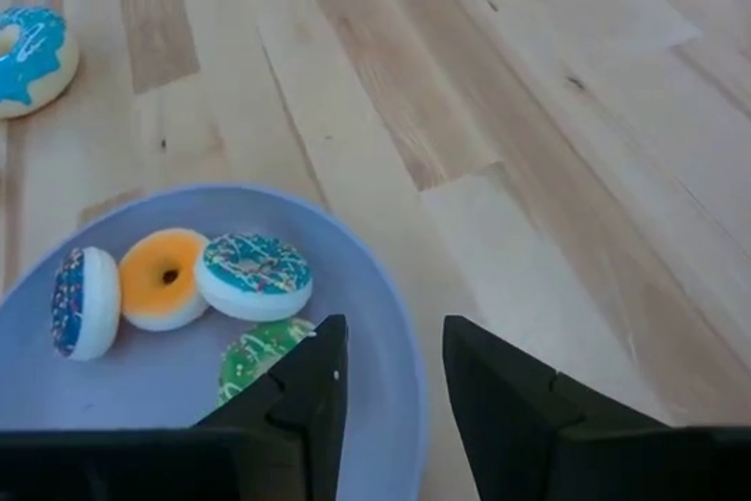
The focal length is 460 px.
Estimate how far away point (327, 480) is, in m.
0.078
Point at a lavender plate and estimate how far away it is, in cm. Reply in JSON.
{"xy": [20, 389], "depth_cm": 19.8}
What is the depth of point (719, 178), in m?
0.203
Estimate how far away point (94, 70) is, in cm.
30.7
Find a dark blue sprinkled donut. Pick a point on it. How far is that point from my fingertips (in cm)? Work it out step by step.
Where the fingertips would meet: pixel (396, 332), depth ≈ 10.9 cm
Dark blue sprinkled donut: pixel (69, 273), depth ≈ 18.9 cm
Ahead = object depth - fingertip depth = 18.9 - 10.9 = 8.0 cm
Right of the fingertips ≈ -12.8 cm
Down from the fingertips ≈ -1.1 cm
Straight-line distance = sqrt(ahead^2 + right^2 + down^2) = sqrt(8.0^2 + (-12.8)^2 + (-1.1)^2) = 15.1 cm
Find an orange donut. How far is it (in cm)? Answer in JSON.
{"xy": [162, 302], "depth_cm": 19.4}
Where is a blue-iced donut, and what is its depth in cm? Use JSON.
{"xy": [10, 60], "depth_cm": 27.6}
